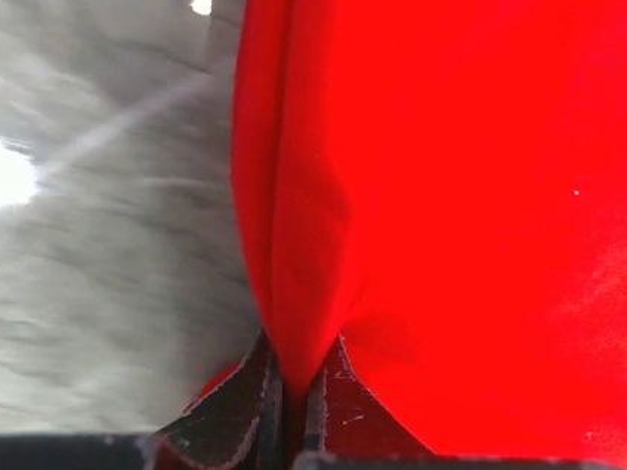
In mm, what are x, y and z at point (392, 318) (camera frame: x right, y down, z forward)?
(21, 23, 155)

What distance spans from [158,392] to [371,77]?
0.10 meters

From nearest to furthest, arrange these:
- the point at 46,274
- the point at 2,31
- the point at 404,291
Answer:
the point at 2,31
the point at 46,274
the point at 404,291

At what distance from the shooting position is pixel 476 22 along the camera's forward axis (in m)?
0.13

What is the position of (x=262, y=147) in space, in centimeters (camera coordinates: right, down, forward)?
(-1.1, -1.9, 12.7)

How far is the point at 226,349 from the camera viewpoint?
15.4cm

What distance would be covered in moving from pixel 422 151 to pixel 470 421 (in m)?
0.09

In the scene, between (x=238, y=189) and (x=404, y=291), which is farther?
(x=404, y=291)

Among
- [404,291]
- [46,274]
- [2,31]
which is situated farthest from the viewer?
[404,291]

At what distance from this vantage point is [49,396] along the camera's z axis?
0.14 metres

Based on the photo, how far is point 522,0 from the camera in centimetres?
13.0

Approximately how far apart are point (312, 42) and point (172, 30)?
2.8 cm

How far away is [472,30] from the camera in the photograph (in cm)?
13.0

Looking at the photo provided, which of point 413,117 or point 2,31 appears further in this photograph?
point 413,117

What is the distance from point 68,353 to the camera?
14.2 cm

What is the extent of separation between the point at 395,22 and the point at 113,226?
7.6 cm

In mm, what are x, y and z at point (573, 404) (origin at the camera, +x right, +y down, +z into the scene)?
(87, 57, 188)

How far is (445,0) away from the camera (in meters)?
0.13

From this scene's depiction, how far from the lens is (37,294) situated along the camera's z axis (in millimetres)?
134

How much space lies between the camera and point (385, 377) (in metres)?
0.16

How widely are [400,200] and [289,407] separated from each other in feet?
0.21

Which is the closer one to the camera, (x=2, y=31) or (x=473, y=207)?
(x=2, y=31)

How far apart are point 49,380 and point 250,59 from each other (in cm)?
9.2
